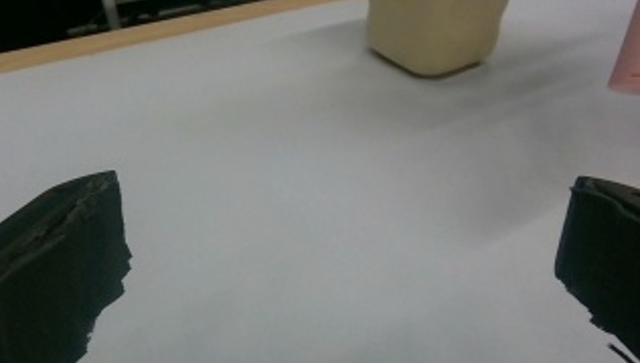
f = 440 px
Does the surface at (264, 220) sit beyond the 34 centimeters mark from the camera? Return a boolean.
False

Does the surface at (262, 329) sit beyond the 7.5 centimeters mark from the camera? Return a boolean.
True

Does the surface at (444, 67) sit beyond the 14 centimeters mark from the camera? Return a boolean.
True

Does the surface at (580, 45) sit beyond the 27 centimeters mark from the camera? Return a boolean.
True

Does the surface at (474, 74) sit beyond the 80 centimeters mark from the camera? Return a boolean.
False

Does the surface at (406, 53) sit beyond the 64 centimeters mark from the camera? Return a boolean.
False

